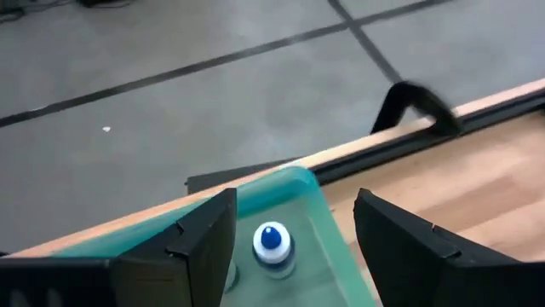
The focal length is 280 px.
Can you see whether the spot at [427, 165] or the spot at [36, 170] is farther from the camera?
The farther one is the spot at [36, 170].
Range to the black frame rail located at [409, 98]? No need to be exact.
It's about 0.3m away.
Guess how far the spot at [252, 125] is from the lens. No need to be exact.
1.3m, roughly.
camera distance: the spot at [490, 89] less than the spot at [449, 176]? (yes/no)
no
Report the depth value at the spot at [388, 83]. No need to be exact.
Somewhere near 1.4m.
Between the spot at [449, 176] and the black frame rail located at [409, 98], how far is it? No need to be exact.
Approximately 0.1m.
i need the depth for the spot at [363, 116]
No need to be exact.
Approximately 1.3m.
